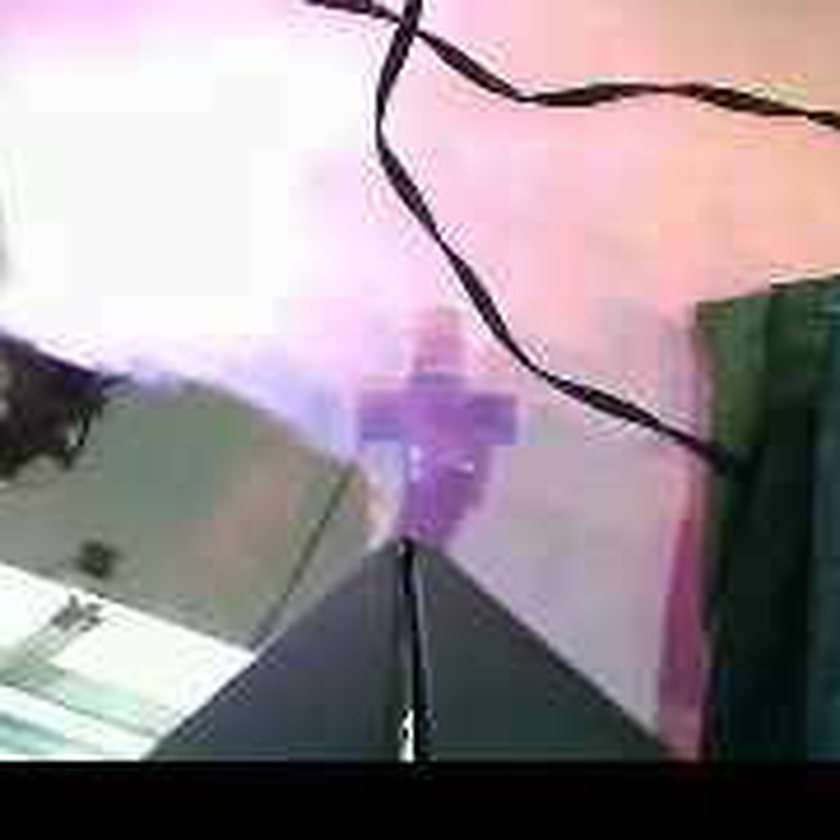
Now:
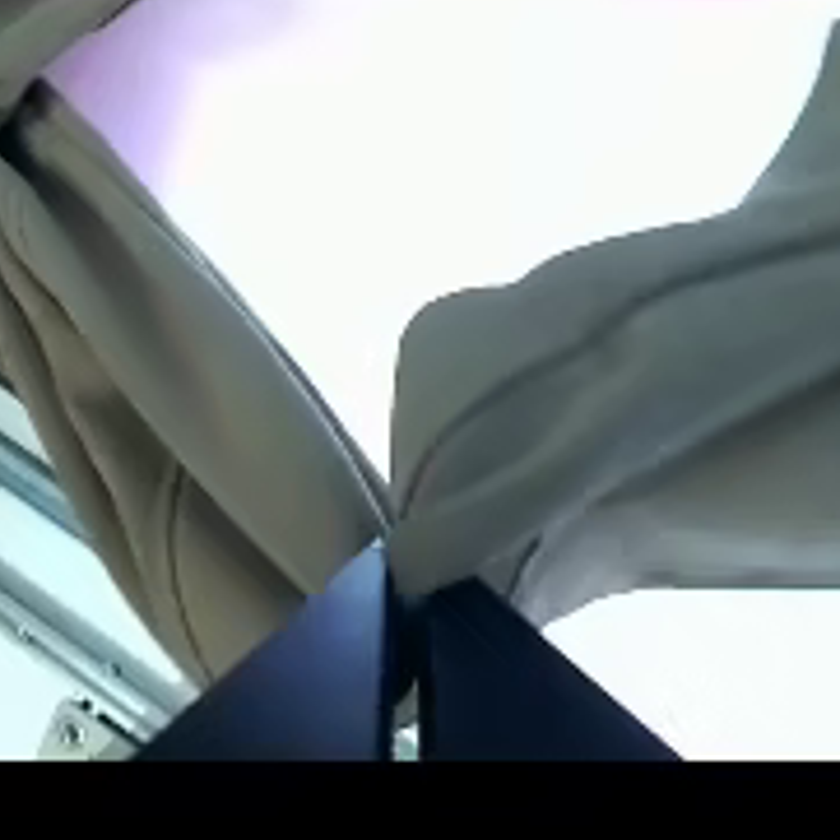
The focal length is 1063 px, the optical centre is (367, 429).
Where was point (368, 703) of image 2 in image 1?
on the gripper
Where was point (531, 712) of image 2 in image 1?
on the gripper
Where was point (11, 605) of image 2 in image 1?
out of view
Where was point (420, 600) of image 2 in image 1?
on the gripper
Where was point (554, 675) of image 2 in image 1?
on the gripper
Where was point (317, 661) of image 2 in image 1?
on the gripper
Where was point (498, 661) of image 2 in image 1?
on the gripper
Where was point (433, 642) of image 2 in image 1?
on the gripper
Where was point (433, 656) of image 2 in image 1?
on the gripper
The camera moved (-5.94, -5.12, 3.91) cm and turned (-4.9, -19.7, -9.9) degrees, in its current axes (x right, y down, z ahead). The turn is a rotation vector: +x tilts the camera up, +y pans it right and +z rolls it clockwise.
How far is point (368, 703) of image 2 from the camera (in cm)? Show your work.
In image 1: it moves with the camera, so can't triangulate
Depth by eye ≈ 11.3 cm
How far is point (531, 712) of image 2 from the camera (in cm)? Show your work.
In image 1: it moves with the camera, so can't triangulate
Depth by eye ≈ 10.8 cm
